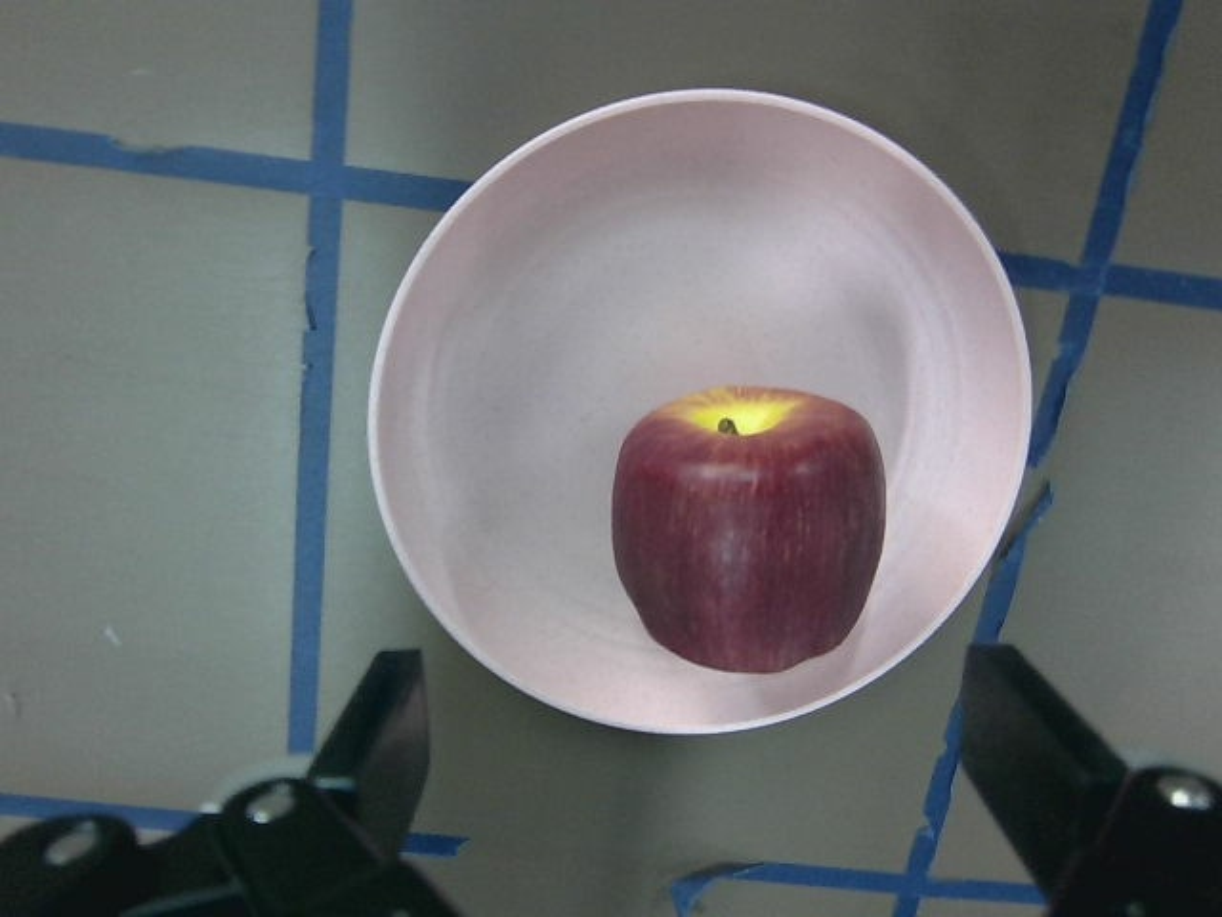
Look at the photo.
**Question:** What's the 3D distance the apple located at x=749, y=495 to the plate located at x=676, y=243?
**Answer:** 0.091 meters

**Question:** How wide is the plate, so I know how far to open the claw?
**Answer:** 0.193 meters

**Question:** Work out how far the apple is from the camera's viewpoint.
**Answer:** 0.219 meters

